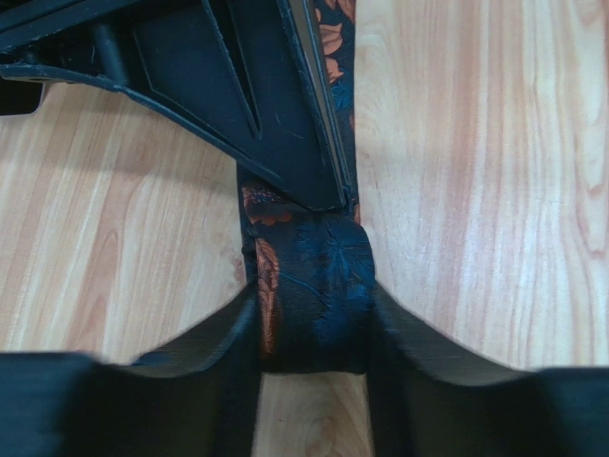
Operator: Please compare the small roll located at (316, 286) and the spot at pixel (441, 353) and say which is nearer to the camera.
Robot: Should be the spot at pixel (441, 353).
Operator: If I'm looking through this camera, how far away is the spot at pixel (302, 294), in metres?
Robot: Around 0.116 metres.
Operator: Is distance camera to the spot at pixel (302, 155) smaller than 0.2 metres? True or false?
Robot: True
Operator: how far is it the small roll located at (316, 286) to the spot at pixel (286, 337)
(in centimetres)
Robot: About 1.7 centimetres.
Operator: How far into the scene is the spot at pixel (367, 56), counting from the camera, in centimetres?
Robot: 18.2 centimetres, roughly.
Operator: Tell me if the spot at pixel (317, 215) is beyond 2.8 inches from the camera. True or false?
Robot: True
